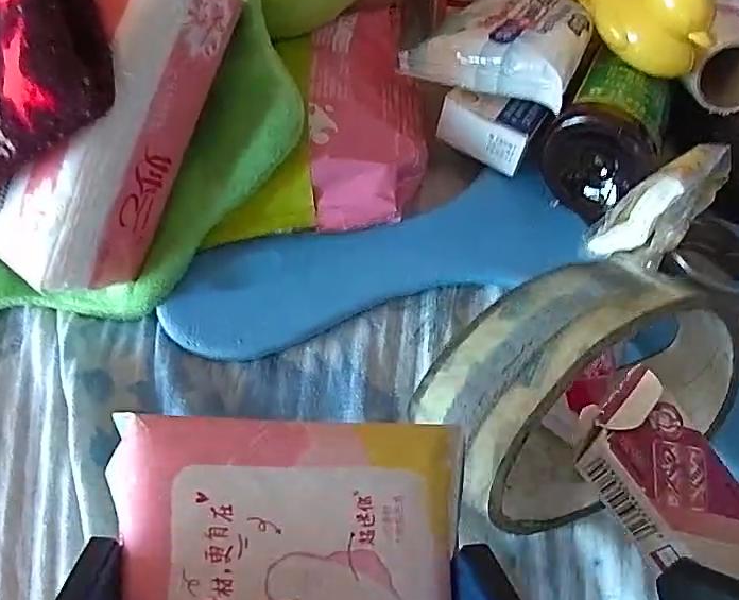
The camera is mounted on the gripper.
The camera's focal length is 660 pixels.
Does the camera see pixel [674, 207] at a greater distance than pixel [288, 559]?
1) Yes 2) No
1)
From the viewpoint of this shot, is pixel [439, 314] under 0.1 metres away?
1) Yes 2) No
2)
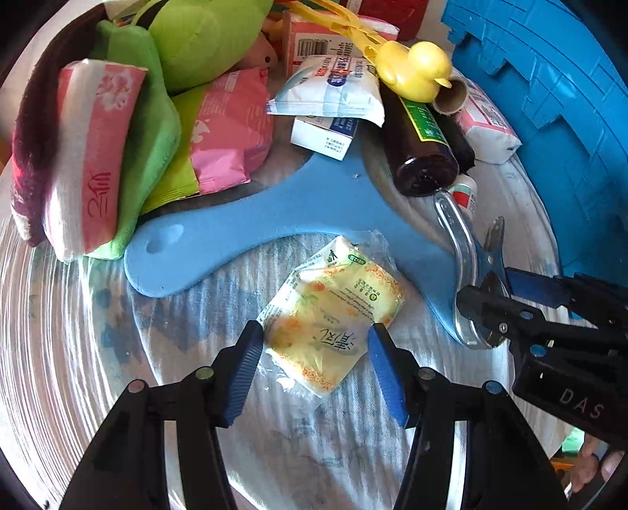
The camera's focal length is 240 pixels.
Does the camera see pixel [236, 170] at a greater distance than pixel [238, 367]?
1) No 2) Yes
2)
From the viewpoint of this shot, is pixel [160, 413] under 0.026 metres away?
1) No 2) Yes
1)
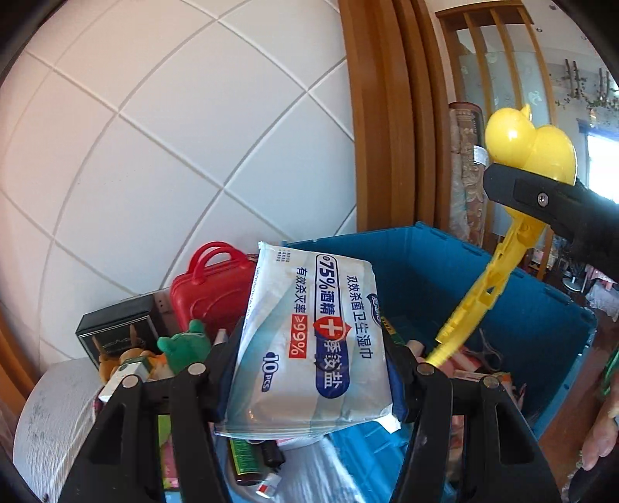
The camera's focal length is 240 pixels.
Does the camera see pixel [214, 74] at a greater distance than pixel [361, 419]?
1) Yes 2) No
1)
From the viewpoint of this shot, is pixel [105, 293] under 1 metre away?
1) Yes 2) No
1)
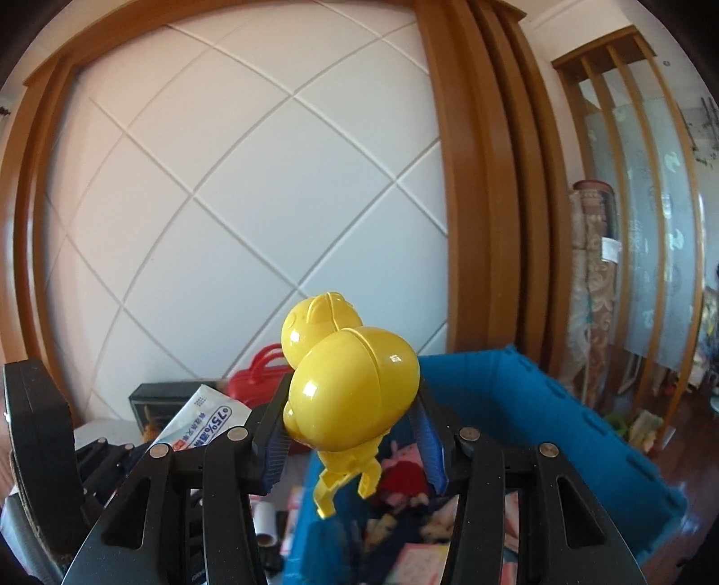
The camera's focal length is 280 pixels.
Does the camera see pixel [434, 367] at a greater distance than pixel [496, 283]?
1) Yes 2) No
2)
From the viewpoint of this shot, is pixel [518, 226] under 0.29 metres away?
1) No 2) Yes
1)
